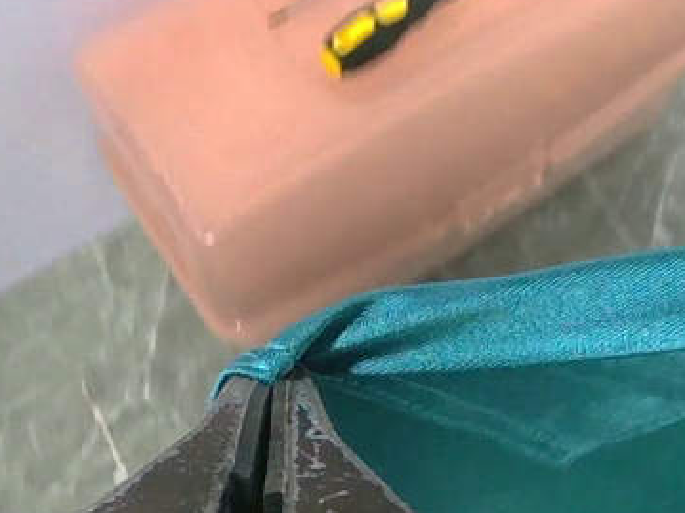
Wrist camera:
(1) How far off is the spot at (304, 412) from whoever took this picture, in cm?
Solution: 11.4
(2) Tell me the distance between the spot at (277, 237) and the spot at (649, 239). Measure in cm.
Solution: 33.0
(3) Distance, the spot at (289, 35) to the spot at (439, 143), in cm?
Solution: 11.8
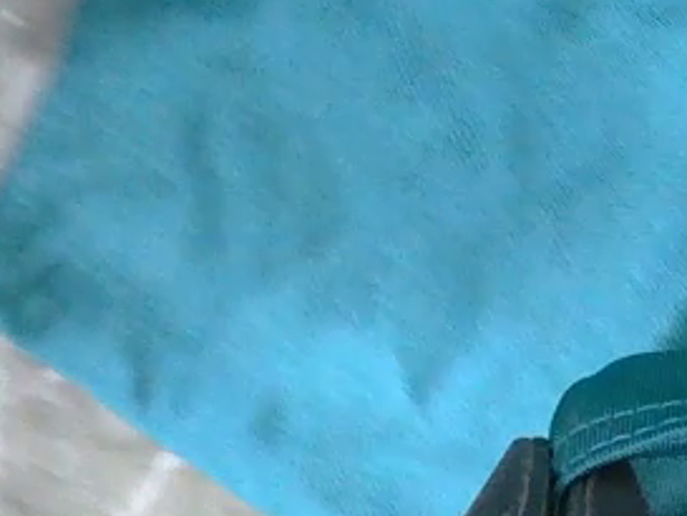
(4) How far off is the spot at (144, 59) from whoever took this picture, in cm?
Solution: 22.5
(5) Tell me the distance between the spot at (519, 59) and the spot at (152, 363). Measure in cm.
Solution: 10.6
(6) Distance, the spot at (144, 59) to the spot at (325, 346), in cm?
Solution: 6.4
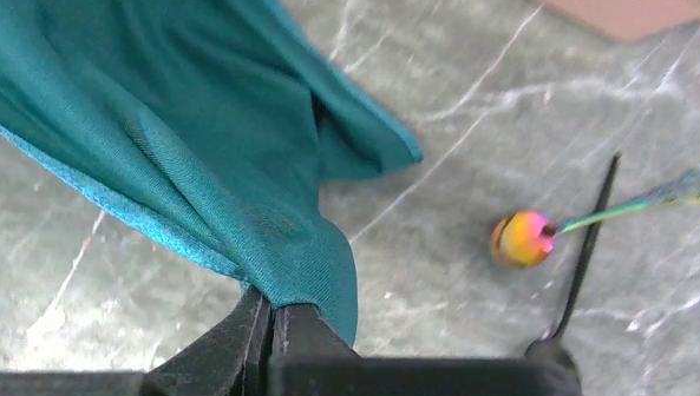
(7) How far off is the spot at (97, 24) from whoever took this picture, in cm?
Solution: 34.7
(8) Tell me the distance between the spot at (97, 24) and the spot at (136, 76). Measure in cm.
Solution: 4.8
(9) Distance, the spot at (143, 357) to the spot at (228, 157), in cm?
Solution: 15.4
